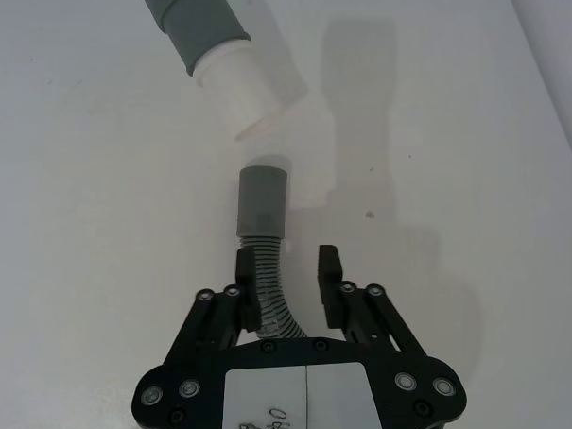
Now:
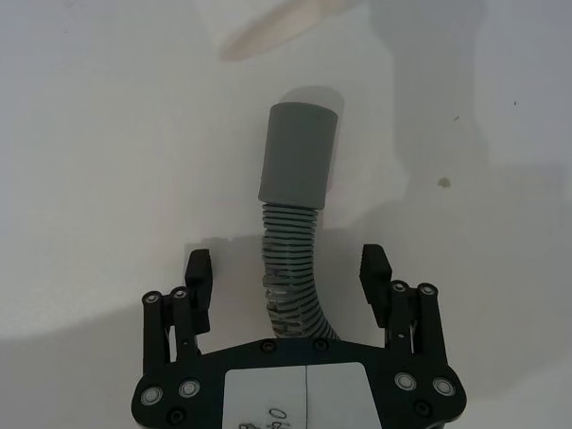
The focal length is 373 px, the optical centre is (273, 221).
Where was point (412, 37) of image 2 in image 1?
[333, 118]
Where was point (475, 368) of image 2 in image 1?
hidden
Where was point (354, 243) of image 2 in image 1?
[309, 264]
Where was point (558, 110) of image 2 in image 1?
[435, 160]
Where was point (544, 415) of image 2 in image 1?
[468, 384]
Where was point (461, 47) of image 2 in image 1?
[367, 123]
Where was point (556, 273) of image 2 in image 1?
[456, 272]
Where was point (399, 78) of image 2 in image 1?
[328, 146]
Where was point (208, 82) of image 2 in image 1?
[193, 156]
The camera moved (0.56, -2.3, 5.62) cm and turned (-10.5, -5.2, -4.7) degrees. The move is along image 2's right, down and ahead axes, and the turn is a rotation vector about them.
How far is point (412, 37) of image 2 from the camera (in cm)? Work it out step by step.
Same point in image 1: (333, 118)
Lens distortion: small
With the camera's turn undone = (333, 118) rotated by (10.5, 5.2, 4.7) degrees = (386, 44)
Parallax in x = 386 - 412 = -26 px
Pixels from centre = 386 - 273 = 113 px
Depth = (focal length * move right - pixels from centre * move ahead) / parallax = (373 * 0.56 - 113 * 5.62) / (-26) = (208.88 - 635.06) / (-26) = -426.18 / (-26) = 16.4 cm
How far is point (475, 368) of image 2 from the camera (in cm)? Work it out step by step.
Same point in image 1: hidden, so can't triangulate
Estimated depth ≈ 17.4 cm
